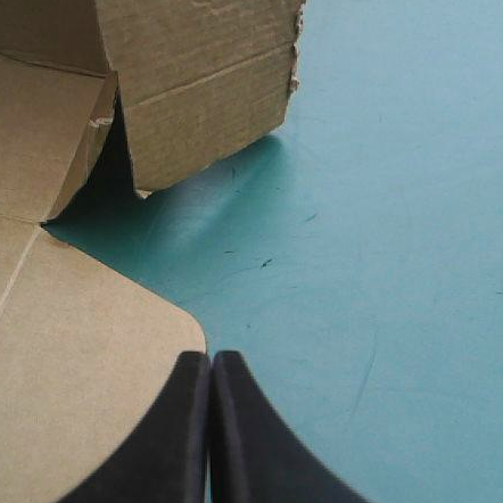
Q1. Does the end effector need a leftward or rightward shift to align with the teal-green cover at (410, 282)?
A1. right

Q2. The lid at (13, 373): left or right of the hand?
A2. left

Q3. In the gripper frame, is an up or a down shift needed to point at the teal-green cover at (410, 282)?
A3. down

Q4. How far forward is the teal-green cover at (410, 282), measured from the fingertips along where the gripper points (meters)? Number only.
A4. 0.129

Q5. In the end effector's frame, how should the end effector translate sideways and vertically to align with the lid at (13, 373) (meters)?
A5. 0.084 left, 0.065 down

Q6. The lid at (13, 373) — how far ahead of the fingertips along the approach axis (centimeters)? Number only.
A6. 10.4

